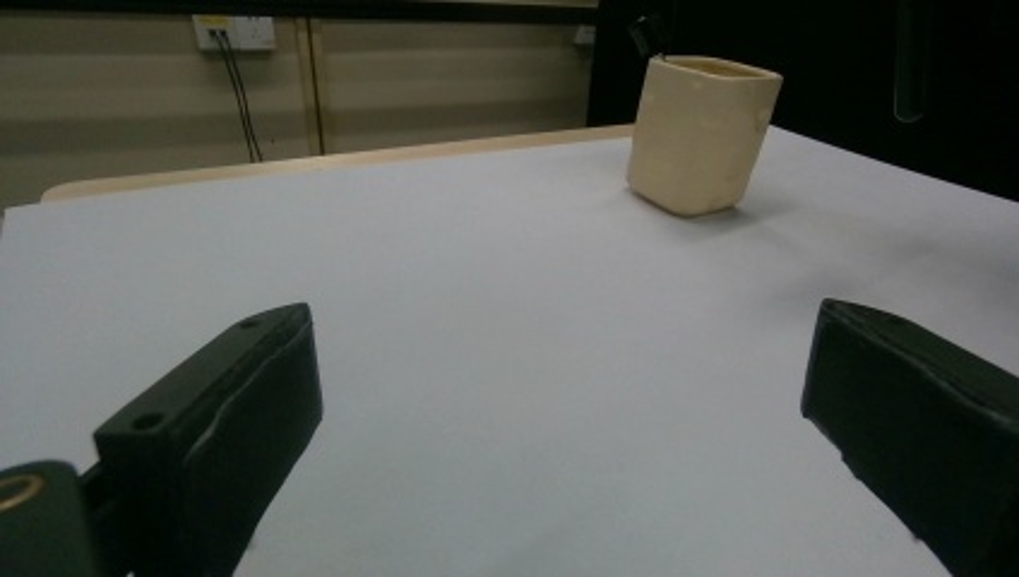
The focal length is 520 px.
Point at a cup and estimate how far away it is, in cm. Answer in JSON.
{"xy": [710, 97], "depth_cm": 36.5}
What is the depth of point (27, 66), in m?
1.06
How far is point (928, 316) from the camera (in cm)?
32.4
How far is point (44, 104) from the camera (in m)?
1.11
